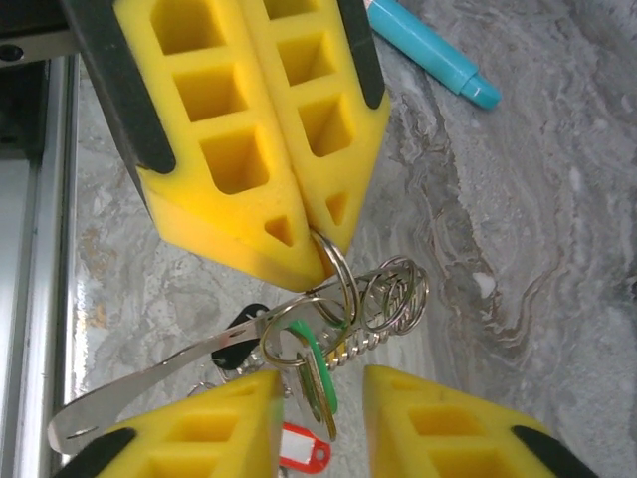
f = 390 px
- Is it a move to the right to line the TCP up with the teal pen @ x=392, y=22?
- Yes.
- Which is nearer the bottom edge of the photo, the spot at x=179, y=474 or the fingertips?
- The spot at x=179, y=474.
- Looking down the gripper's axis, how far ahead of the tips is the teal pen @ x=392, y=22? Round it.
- 39 cm.
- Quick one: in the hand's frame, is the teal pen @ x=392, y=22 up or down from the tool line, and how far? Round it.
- 10 cm up.
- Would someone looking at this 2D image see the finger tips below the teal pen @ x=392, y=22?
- Yes.
